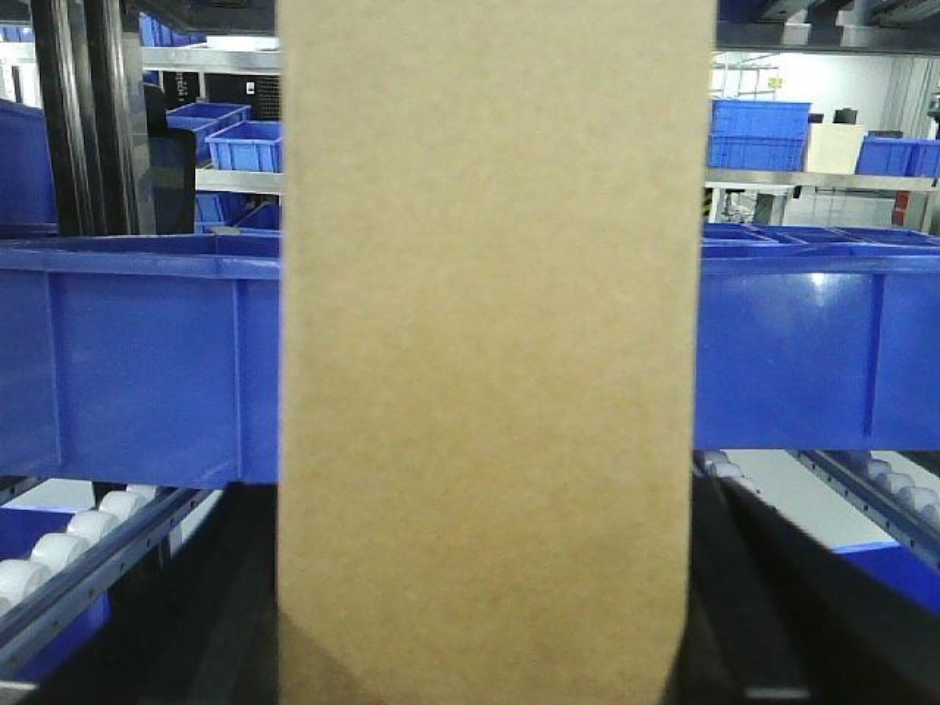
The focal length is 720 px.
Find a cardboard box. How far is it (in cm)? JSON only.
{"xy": [491, 323], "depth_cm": 8.2}
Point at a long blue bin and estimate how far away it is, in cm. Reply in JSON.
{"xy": [132, 366], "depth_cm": 52.5}
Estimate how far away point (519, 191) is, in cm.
8.1
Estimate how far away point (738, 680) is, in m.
0.069
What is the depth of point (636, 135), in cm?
8.0
